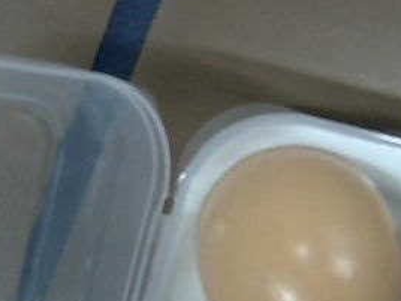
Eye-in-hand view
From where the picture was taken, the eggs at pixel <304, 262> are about 5 inches away.
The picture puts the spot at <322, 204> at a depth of 5 inches.
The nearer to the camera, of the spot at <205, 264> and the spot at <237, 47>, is the spot at <205, 264>.
